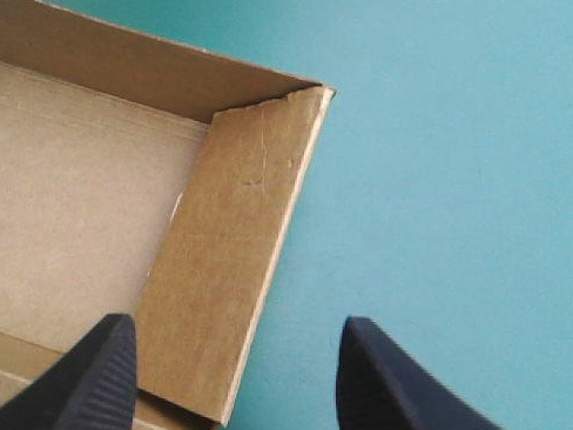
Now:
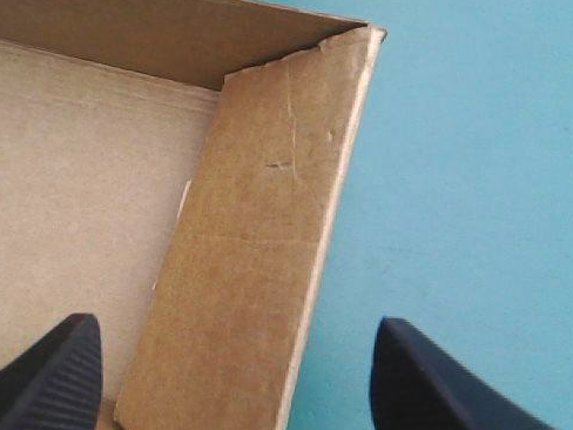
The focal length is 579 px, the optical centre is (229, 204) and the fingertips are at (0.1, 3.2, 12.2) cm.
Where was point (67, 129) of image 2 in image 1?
[79, 146]
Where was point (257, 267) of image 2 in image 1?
[231, 256]
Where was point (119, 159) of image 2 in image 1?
[121, 172]
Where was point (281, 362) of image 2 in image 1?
[244, 321]
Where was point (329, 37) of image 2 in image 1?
[294, 91]
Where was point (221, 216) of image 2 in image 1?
[205, 220]
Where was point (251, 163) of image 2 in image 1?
[231, 181]
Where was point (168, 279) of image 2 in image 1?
[160, 267]
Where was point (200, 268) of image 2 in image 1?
[186, 258]
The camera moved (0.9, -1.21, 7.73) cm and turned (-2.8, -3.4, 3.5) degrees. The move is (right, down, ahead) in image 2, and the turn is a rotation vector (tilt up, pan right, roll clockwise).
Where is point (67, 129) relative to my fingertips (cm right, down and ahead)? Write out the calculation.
Same point in image 1: (79, 146)
Lens distortion: small
With the camera's turn undone = (79, 146) rotated by (2.8, 3.4, -3.5) degrees = (110, 126)
Parallax in x = 110 - 67 = 43 px
Pixels from centre = 110 - 229 = -119 px
Depth = (focal length * move right - pixels from centre * move ahead) / parallax = (579 * 0.9 - (-119) * 7.73) / 43 = (521.1 - (-919.87)) / 43 = 1440.97 / 43 = 33.5 cm
Right of the camera = (x - centre x) * depth / focal length = (67 - 229) * 33.5 / 579 = -9.4 cm
Down from the camera = (y - centre y) * depth / focal length = (129 - 204) * 33.5 / 579 = -4.3 cm
From the fingertips = (right, down, depth) - fingertips = (-9.4, -4.3, 33.5) - (0.1, 3.2, 12.2) = (-9.5, -7.5, 21.3) cm
Between the fingers? no
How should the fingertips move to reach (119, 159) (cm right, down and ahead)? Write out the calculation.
Same point in image 1: (121, 172)
Lens distortion: small
With the camera's turn undone = (121, 172) rotated by (2.8, 3.4, -3.5) degrees = (153, 150)
Parallax in x = 153 - 119 = 34 px
Pixels from centre = 153 - 229 = -76 px
Depth = (focal length * move right - pixels from centre * move ahead) / parallax = (579 * 0.9 - (-76) * 7.73) / 34 = (521.1 - (-587.48)) / 34 = 1108.58 / 34 = 32.6 cm
Right of the camera = (x - centre x) * depth / focal length = (119 - 229) * 32.6 / 579 = -6.2 cm
Down from the camera = (y - centre y) * depth / focal length = (159 - 204) * 32.6 / 579 = -2.5 cm
From the fingertips = (right, down, depth) - fingertips = (-6.2, -2.5, 32.6) - (0.1, 3.2, 12.2) = (-6.3, -5.7, 20.4) cm
Between the fingers? no
